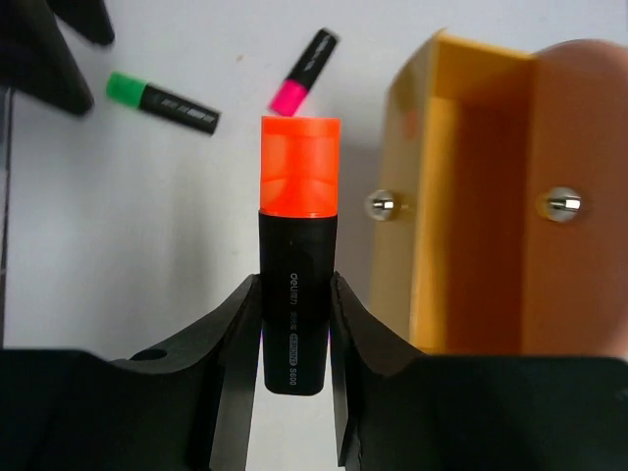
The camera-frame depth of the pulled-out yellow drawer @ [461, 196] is 31.4 centimeters.
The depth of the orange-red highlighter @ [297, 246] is 13.2 centimeters.
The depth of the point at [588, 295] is 19.5 centimeters.
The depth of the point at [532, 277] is 23.1 centimeters.
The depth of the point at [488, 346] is 30.9 centimeters.
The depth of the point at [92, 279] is 35.7 centimeters.
